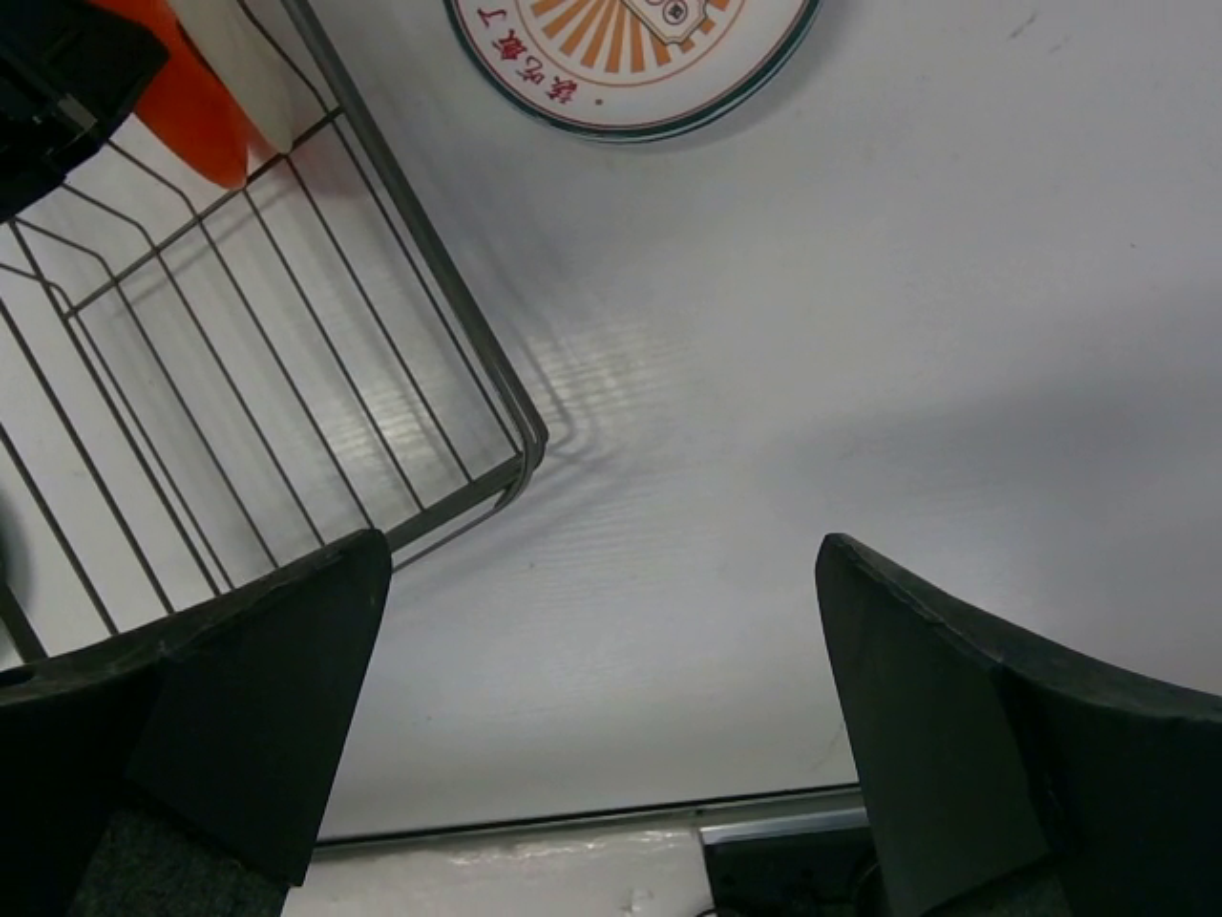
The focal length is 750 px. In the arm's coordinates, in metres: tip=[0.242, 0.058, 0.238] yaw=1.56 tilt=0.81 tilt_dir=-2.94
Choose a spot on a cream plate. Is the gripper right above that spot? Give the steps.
Cream plate: pixel (600, 67)
Where the gripper would land: (718, 456)
Offset right in the picture ≈ -0.053 m
Offset up in the picture ≈ 0.179 m
Picture right, in the arm's axes = (cos(yaw), sin(yaw)) = (cos(1.56), sin(1.56)) = (0.011, 1.000)
Picture up, in the arm's axes = (-sin(yaw), cos(yaw)) = (-1.000, 0.011)
Move = offset right × picture right + offset up × picture up = -0.053 × (0.011, 1.000) + 0.179 × (-1.000, 0.011) = (-0.180, -0.051) m
Goal = tip + move = (0.242, 0.058) + (-0.180, -0.051) = (0.062, 0.007) m
Distance to move = √((-0.180)² + (-0.051)²) = 0.187 m
Lined up (within 0.02 m)? 0.187 ≥ 0.02, so no
